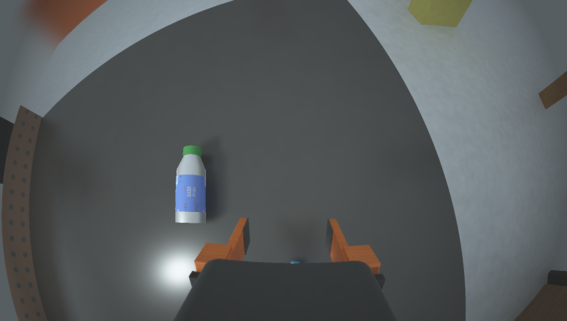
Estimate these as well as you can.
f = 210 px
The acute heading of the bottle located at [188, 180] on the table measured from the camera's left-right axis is 87 degrees.
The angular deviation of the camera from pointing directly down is 16 degrees.
